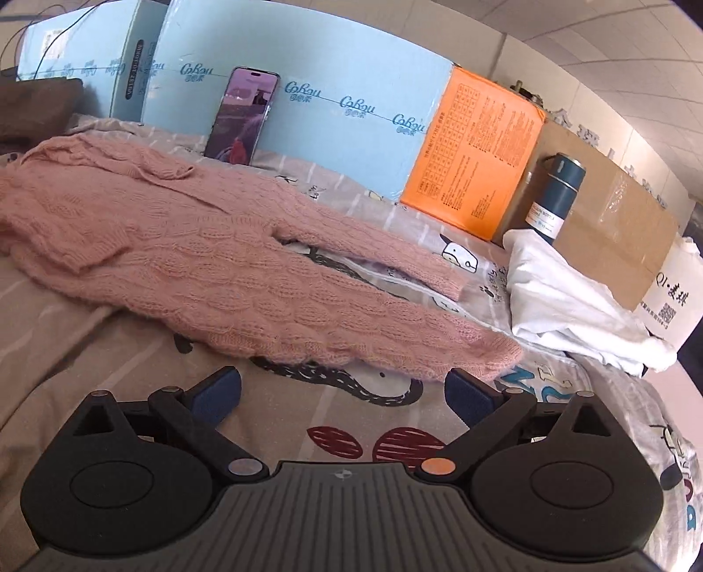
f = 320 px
Would you say the spot at <344, 313> is behind the white garment, depth-wise, from the camera's view? Reply YES or NO. If it isn't there, say "None". NO
Using depth, how far is the spot at <209, 283> from the spot at <114, 234>? Around 79 mm
1000 mm: is the orange board farther than that from the camera? Reply YES or NO. If it isn't there, say "None". NO
Locate a dark flask with one point. If it isn't there, say "None". <558, 194>
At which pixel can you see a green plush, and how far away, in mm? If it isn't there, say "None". None
